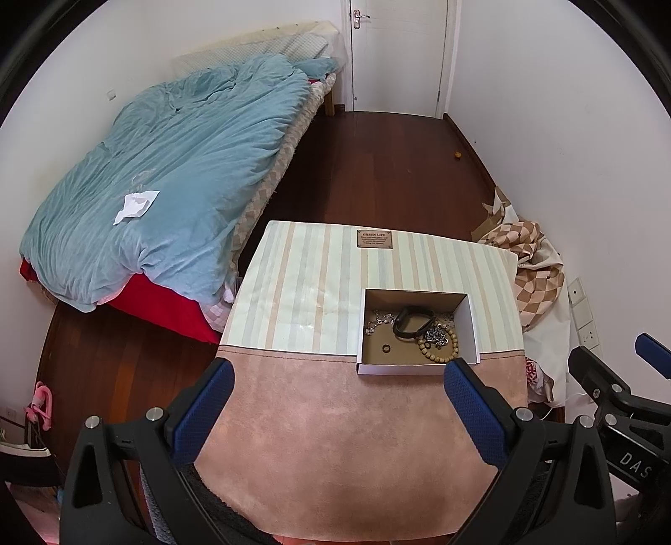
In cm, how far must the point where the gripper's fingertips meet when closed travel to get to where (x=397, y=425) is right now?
29.8

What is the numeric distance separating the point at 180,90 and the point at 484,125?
214.8cm

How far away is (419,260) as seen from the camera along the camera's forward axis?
0.511 metres

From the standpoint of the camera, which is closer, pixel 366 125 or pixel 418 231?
pixel 418 231

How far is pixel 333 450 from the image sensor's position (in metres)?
0.330

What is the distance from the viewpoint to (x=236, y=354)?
0.417 m

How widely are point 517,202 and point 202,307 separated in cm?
141.4

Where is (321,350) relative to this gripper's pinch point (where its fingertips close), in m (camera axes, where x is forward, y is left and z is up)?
(0.288, 0.026, -0.076)

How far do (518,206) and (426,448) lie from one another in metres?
1.244

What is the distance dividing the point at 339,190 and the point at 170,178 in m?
1.000

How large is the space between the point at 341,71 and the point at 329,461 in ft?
8.201

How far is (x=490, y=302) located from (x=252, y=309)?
0.468m

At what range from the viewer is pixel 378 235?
54.8 centimetres

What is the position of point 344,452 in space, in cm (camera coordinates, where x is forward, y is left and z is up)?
(32.7, -1.1, -25.4)

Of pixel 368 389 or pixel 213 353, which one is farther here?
pixel 213 353

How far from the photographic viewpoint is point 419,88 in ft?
5.652

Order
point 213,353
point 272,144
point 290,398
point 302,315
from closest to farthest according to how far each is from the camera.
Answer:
point 290,398 < point 302,315 < point 272,144 < point 213,353

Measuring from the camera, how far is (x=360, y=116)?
6.374 ft

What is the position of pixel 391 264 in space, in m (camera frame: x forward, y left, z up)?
(0.507, -0.108, 0.039)

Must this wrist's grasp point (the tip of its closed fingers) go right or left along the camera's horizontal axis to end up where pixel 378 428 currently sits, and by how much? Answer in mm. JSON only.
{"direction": "right", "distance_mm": 64}

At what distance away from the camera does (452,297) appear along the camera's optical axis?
396mm

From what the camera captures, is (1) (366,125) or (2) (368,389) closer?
(2) (368,389)

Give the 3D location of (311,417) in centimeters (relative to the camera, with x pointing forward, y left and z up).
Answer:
(35.9, 3.9, -20.7)

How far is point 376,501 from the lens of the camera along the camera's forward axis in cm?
28.0

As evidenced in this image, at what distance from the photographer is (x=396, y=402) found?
366 mm

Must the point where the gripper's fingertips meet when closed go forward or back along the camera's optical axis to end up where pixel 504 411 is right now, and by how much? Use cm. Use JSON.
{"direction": "back", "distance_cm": 6.5}

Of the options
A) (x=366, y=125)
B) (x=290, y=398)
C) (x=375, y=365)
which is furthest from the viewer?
(x=366, y=125)
